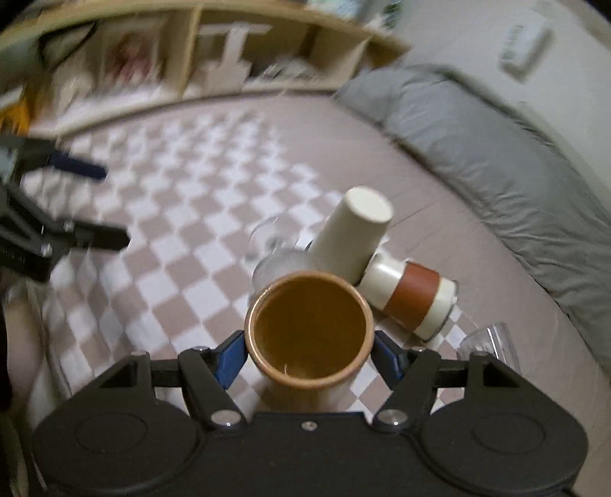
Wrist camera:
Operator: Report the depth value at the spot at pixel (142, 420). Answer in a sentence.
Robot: In this image, the depth of the spot at pixel (142, 420) is roughly 0.048 m.
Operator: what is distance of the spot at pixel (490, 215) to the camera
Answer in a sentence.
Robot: The spot at pixel (490, 215) appears at a camera distance of 0.765 m.
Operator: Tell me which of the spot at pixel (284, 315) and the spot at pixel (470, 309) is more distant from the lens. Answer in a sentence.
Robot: Between the spot at pixel (284, 315) and the spot at pixel (470, 309), the greater distance from the camera belongs to the spot at pixel (470, 309).
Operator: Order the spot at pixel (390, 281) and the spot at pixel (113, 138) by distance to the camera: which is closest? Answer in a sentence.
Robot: Comparing the spot at pixel (390, 281) and the spot at pixel (113, 138), the smaller distance from the camera belongs to the spot at pixel (390, 281).
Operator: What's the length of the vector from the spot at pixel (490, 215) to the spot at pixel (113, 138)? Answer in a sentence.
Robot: distance from the spot at pixel (490, 215) to the spot at pixel (113, 138) is roughly 1.018 m
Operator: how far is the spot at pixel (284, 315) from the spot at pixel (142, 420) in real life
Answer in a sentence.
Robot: The spot at pixel (284, 315) lies at a distance from the spot at pixel (142, 420) of about 0.103 m.
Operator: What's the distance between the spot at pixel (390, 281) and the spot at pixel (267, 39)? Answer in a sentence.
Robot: The real-world distance between the spot at pixel (390, 281) and the spot at pixel (267, 39) is approximately 1.014 m.
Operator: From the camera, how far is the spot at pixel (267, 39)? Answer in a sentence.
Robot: The camera's distance to the spot at pixel (267, 39) comes out to 0.796 m.
